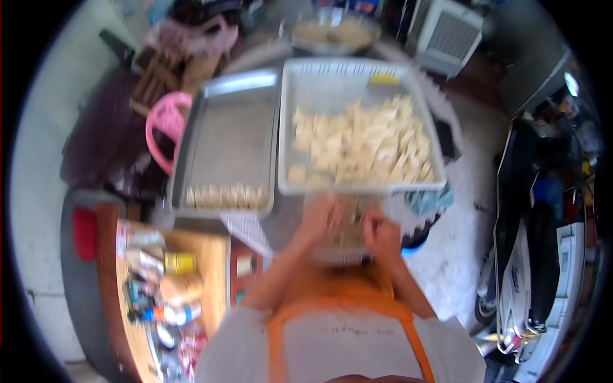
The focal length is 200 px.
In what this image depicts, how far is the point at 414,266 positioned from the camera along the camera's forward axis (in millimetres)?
1084

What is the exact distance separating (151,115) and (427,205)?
144.0 cm

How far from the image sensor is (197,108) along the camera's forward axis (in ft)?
1.82

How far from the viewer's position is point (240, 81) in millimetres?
618

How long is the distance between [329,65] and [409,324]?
75.4 cm

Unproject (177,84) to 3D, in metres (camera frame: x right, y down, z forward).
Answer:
(-0.974, -0.861, 1.003)

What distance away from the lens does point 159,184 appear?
1173 mm

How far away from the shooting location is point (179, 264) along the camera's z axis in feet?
1.66

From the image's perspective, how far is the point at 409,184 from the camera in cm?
47.4

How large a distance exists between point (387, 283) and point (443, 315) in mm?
1230

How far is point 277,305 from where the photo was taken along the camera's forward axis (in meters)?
0.35

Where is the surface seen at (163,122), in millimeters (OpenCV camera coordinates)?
(-910, -492, 892)

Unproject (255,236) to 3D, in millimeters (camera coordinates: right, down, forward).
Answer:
(-147, 94, 504)

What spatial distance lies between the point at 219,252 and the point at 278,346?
20.58 inches

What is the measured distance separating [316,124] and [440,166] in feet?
1.24

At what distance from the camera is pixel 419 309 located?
323mm

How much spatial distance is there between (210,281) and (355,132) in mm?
688

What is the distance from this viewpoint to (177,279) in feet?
1.59
